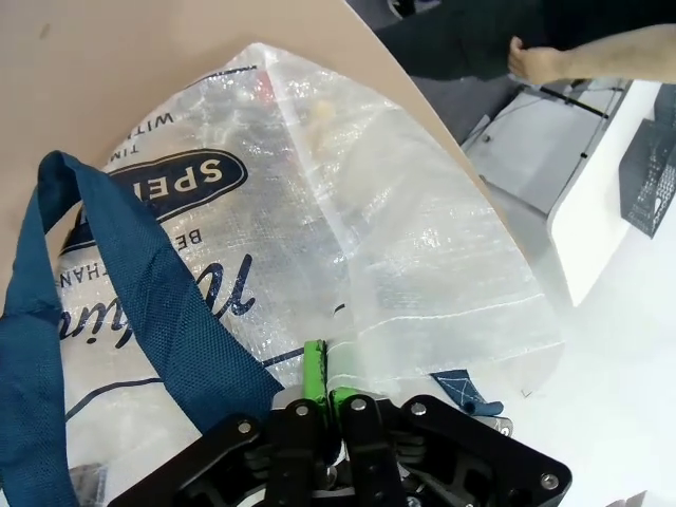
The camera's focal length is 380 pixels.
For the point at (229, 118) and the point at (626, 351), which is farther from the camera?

point at (626, 351)

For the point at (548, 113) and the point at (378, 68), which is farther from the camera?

point at (548, 113)

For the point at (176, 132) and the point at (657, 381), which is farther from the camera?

point at (657, 381)

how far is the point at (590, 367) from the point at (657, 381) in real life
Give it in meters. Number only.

0.233

